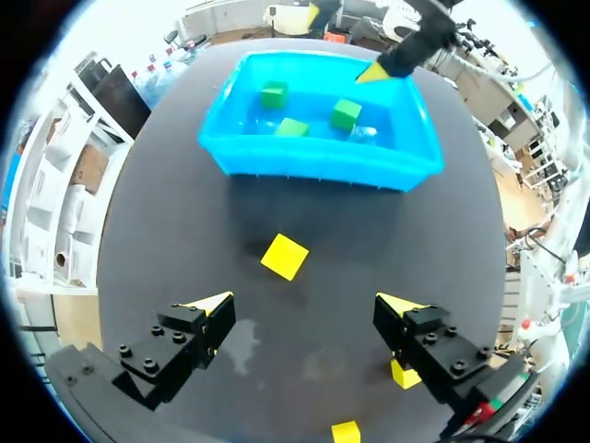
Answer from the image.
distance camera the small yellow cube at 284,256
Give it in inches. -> The estimated depth of the small yellow cube at 284,256 from the camera is 6.4 in.
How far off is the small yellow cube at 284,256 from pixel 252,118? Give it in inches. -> distance from pixel 252,118 to the small yellow cube at 284,256 is roughly 7.3 in
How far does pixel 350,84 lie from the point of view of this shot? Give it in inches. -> The distance from the camera to pixel 350,84 comes out to 8.5 in.
